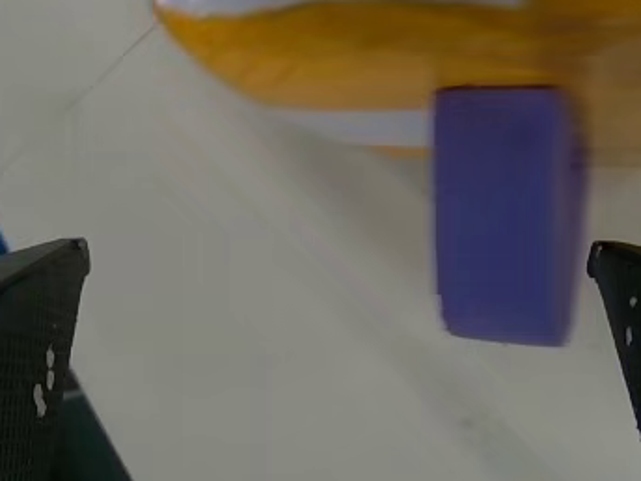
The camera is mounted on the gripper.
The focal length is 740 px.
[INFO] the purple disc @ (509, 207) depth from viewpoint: 0.124 m
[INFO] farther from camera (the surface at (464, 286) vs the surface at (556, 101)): the surface at (464, 286)
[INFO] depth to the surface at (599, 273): 0.104 m
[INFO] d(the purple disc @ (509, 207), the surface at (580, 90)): 0.022 m
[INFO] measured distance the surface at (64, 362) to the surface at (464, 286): 0.074 m
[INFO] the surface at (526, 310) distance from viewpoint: 0.135 m
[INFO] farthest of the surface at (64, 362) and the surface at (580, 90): the surface at (580, 90)
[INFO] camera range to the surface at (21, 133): 0.320 m
